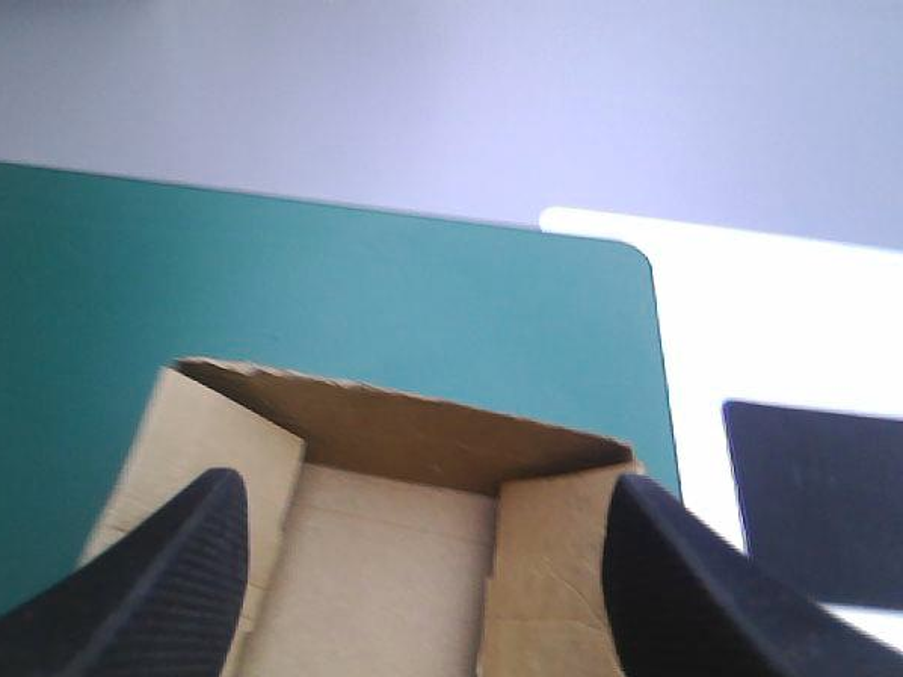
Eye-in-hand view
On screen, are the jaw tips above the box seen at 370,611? yes
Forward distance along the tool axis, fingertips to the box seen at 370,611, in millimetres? 252
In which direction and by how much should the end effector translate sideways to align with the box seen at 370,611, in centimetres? left 3.0
